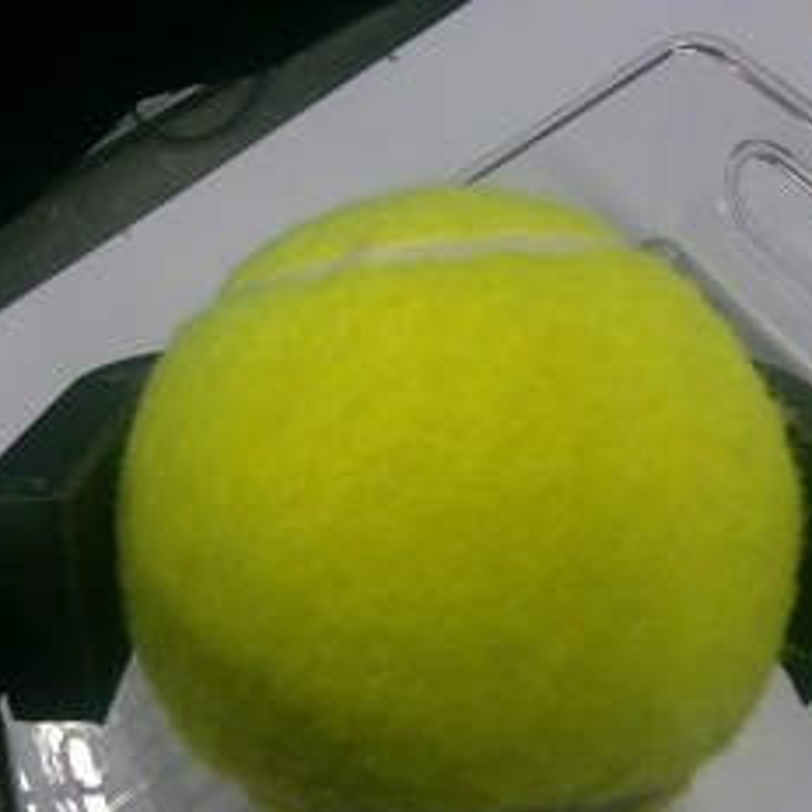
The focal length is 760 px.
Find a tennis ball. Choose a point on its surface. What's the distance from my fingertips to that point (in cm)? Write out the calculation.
Where the fingertips would meet: at (433, 463), depth ≈ 11.2 cm
Tennis ball: at (460, 512), depth ≈ 6.3 cm
Ahead = object depth − fingertip depth = 6.3 − 11.2 = -4.9 cm
Right of the fingertips ≈ -0.2 cm
Down from the fingertips ≈ 0.1 cm
Total distance = √(ahead² + right² + down²) = √((-4.9)² + (-0.2)² + 0.1²) = 4.9 cm
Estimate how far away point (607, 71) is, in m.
0.277
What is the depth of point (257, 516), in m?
0.065
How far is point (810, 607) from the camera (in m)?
0.081
